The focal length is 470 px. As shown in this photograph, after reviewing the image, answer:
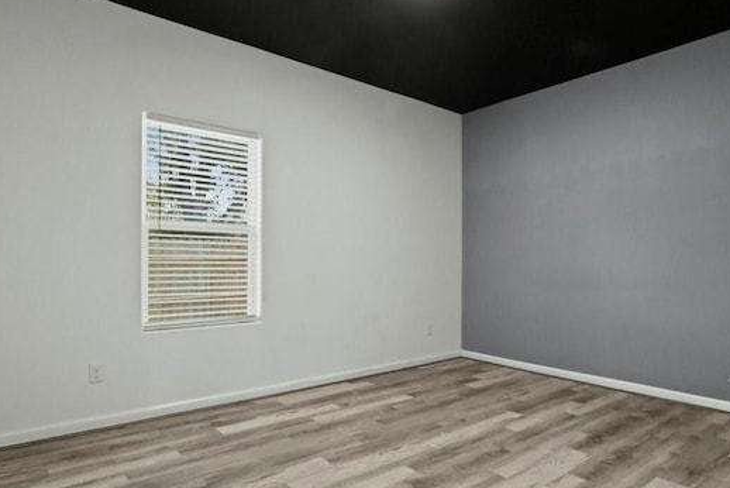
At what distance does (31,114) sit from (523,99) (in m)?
4.23

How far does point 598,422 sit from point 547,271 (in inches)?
67.5

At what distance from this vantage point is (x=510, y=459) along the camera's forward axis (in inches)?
100

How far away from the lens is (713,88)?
3.66m

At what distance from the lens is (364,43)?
3698 mm

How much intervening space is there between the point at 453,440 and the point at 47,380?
245cm

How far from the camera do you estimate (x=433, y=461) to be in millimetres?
2495

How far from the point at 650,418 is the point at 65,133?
14.0 feet

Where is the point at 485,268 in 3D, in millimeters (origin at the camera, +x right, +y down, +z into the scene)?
(1297, 272, 5126)

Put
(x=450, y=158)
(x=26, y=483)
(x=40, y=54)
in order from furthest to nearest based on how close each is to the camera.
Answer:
(x=450, y=158)
(x=40, y=54)
(x=26, y=483)

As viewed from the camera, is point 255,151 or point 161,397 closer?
point 161,397

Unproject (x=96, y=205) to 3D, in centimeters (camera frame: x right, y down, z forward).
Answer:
(-170, -24, 290)

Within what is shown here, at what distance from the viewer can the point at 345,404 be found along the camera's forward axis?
3501 mm

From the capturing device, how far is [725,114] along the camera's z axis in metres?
3.60

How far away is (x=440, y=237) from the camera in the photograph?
5138 millimetres

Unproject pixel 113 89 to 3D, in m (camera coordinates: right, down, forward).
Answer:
(-1.63, -1.00, 3.00)

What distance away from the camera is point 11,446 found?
253 centimetres

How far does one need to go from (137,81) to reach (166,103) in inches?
8.8

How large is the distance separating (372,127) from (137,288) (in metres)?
2.60

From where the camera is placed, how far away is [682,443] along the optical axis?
9.31ft

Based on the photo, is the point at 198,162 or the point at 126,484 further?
the point at 198,162

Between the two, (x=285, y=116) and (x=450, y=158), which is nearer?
(x=285, y=116)

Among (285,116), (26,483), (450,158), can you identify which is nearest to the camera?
(26,483)
